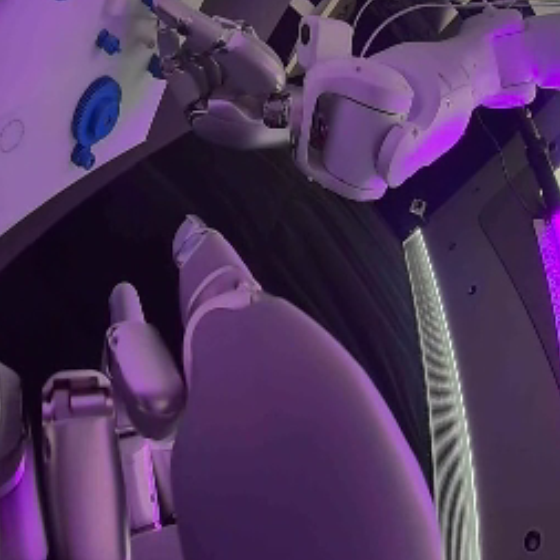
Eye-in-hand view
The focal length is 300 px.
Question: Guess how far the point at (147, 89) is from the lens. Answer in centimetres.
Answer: 33.3 cm

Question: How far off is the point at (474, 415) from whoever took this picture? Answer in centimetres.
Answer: 131.0 cm

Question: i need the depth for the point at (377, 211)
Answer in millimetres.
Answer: 2764 mm

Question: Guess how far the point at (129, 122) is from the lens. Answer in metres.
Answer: 0.339 m

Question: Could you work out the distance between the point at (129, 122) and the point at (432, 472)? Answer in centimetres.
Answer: 160.9 cm

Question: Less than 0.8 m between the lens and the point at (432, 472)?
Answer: Nope

